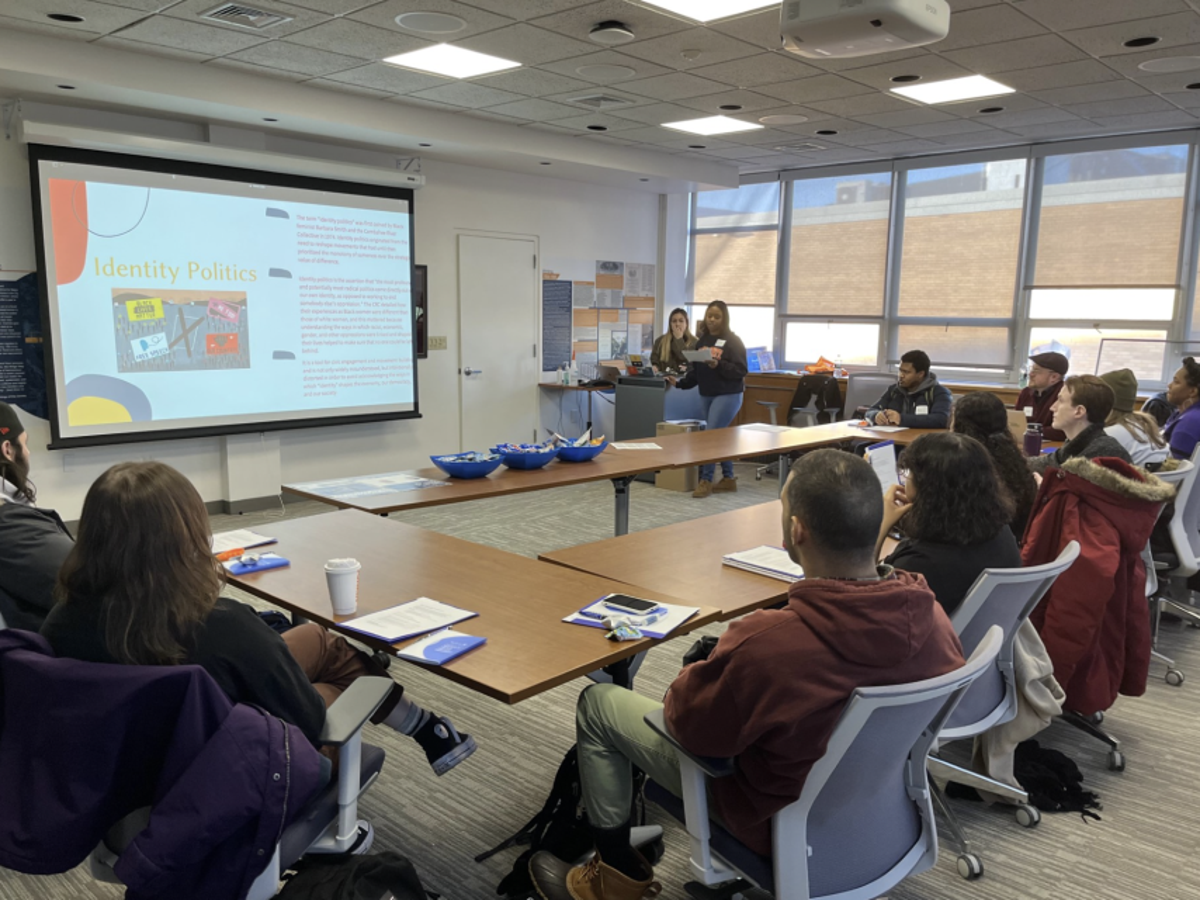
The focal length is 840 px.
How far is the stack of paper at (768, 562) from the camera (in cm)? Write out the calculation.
Opposite edges: (723, 555), (803, 577)
True size: about 25.7 cm
Size in pixels = sqrt((803 - 723)^2 + (577 - 555)^2) = 83 px
Depth = focal length * true size / size in pixels = 840 * 25.7 / 83 = 260.1 cm
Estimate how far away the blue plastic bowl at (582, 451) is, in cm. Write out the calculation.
Opposite edges: (557, 457), (608, 444)
True size: about 26.6 cm
Size in pixels = sqrt((608 - 557)^2 + (457 - 444)^2) = 53 px
Depth = focal length * true size / size in pixels = 840 * 26.6 / 53 = 421.6 cm
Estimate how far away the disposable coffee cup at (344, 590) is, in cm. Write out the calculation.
Opposite edges: (342, 558), (342, 615)
True size: about 14.3 cm
Size in pixels = 615 - 558 = 57 px
Depth = focal length * true size / size in pixels = 840 * 14.3 / 57 = 210.7 cm
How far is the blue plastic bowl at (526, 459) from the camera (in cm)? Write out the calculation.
Opposite edges: (497, 451), (557, 451)
True size: about 28.9 cm
Size in pixels = 557 - 497 = 60 px
Depth = focal length * true size / size in pixels = 840 * 28.9 / 60 = 404.6 cm
